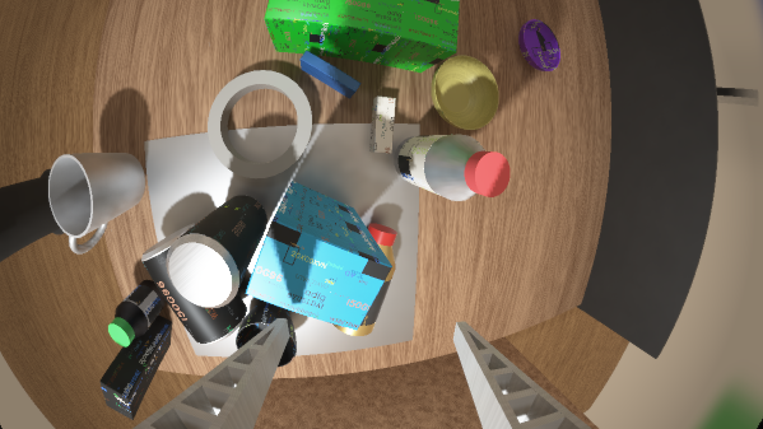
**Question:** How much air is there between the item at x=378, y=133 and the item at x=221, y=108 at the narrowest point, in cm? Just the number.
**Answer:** 6.1

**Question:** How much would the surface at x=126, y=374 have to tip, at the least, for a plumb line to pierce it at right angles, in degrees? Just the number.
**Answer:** 90

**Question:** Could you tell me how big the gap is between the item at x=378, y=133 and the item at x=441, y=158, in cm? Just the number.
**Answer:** 1.0

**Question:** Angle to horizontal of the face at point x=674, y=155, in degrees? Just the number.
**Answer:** 90

